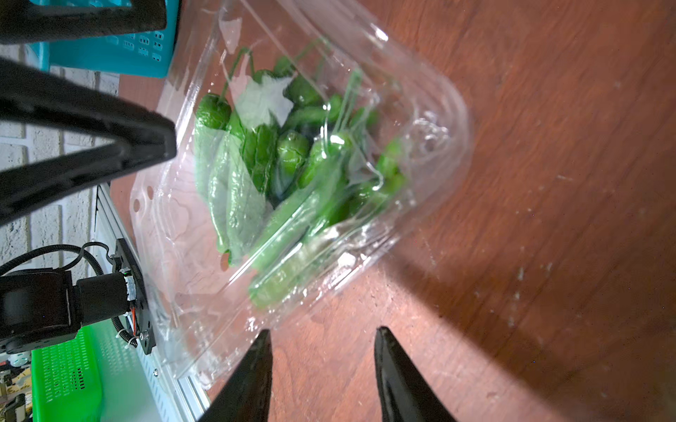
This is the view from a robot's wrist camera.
Prompt: gripper-frame offset to the blue basket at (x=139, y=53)? Use millimeters. Use signs: + is left and down and forward.
Response: +201, -113, +225

